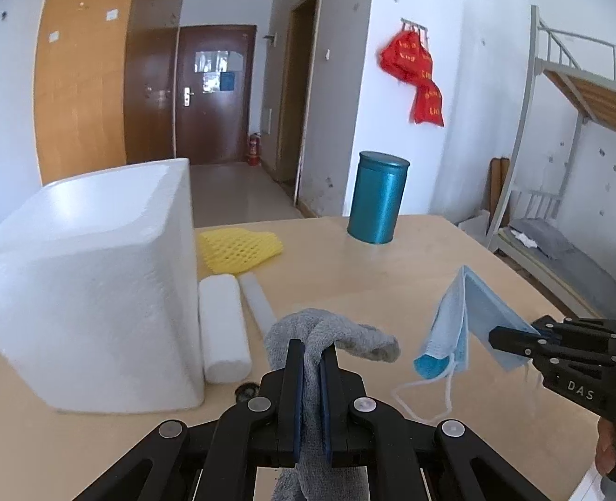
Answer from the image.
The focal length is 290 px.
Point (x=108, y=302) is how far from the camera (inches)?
Point (x=108, y=302) sits about 5.0 inches away.
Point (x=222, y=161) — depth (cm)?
I'd estimate 385.6 centimetres.
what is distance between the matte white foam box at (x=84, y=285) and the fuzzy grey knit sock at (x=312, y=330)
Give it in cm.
About 12.2 centimetres, straight-line.
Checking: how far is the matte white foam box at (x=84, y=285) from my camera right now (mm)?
117 millimetres or so.
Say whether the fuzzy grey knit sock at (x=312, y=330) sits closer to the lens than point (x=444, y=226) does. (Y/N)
Y
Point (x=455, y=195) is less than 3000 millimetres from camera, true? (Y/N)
Y
